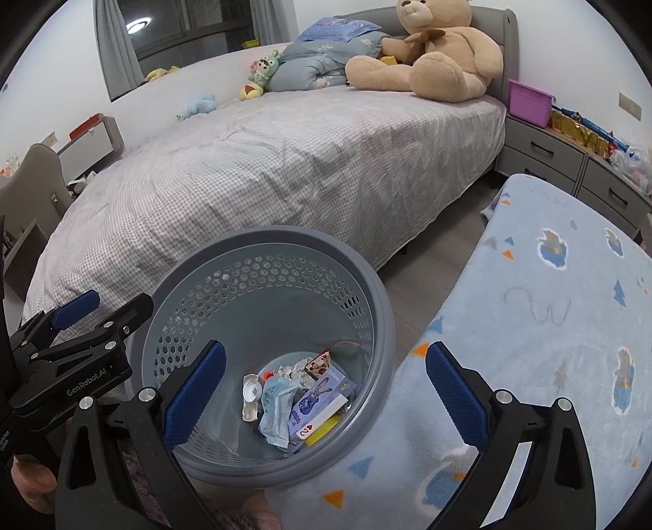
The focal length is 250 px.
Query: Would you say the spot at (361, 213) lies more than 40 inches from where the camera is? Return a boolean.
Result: False
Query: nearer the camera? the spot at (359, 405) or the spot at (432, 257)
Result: The spot at (359, 405).
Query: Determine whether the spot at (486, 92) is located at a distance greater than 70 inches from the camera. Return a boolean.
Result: False
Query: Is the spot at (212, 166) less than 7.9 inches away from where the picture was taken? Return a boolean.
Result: False
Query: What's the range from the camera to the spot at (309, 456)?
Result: 4.8 inches.
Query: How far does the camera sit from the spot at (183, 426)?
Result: 2.6 inches.
